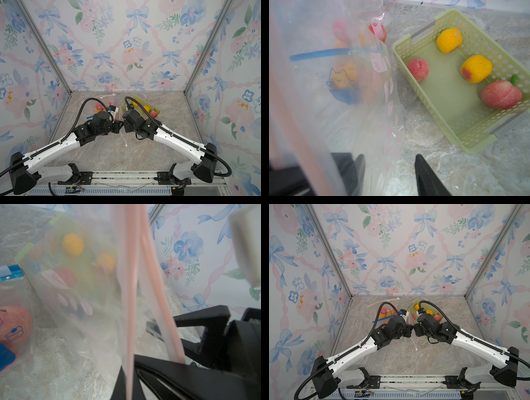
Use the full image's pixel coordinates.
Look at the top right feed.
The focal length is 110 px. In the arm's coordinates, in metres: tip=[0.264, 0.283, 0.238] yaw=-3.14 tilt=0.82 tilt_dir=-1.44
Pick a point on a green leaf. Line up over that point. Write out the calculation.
Green leaf: pixel (514, 79)
Going straight down, the gripper lands at: (401, 146)
Error right in the picture ≈ 0.279 m
Error up in the picture ≈ 0.149 m
Picture right, in the arm's axes = (cos(yaw), sin(yaw)) = (cos(-3.14), sin(-3.14)) = (-1.000, -0.002)
Picture up, in the arm's axes = (-sin(yaw), cos(yaw)) = (0.002, -1.000)
Move = error right × picture right + error up × picture up = 0.279 × (-1.000, -0.002) + 0.149 × (0.002, -1.000) = (-0.279, -0.150) m
New position = tip + move = (0.264, 0.283) + (-0.279, -0.150) = (-0.015, 0.133) m
Distance to move = √((-0.279)² + (-0.150)²) = 0.317 m
Already lined up (within 0.02 m)? 0.317 ≥ 0.02, so no
